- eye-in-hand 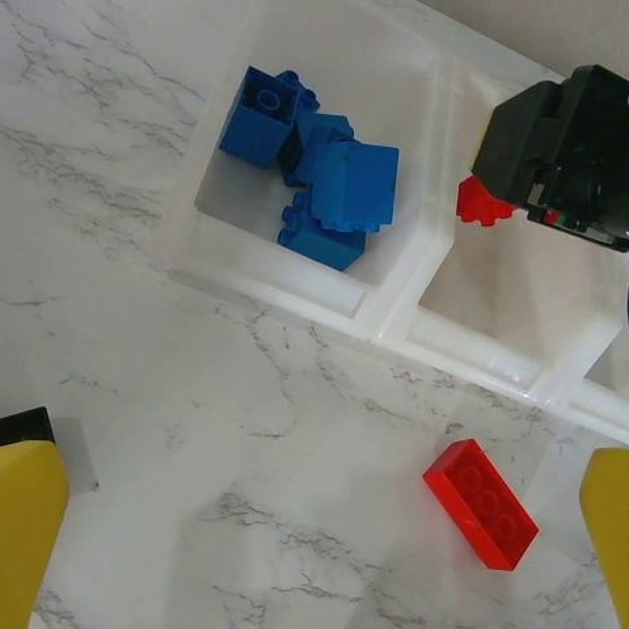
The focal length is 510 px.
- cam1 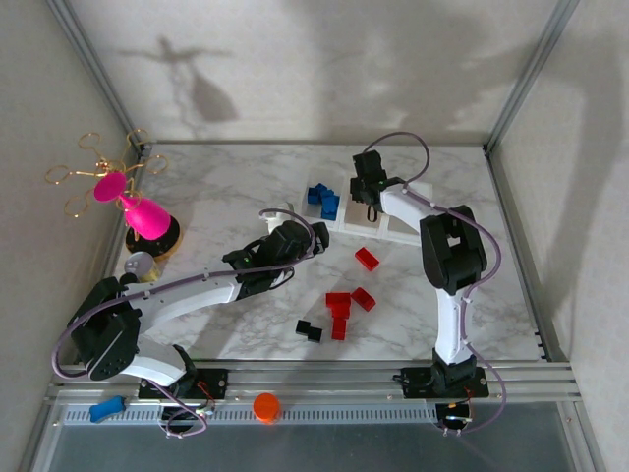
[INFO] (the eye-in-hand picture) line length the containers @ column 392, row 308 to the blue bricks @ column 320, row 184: 74 mm
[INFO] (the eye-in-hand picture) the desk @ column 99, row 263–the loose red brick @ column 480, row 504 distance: 237 mm
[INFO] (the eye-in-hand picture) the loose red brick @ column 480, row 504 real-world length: 69 mm
